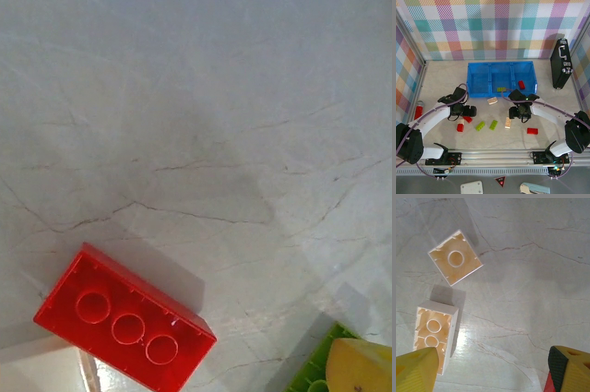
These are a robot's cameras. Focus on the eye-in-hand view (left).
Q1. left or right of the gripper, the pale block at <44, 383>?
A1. Left

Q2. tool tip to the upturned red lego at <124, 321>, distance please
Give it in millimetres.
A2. 50mm

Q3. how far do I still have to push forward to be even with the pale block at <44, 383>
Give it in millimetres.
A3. 35mm

